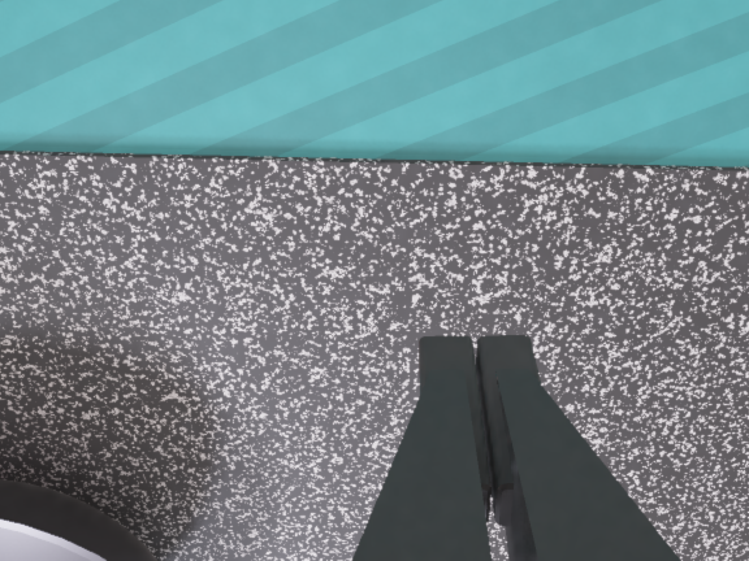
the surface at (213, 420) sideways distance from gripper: 6.5 centimeters left
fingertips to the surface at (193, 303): 9.3 centimeters
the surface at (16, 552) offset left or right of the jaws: 13.4 centimeters left
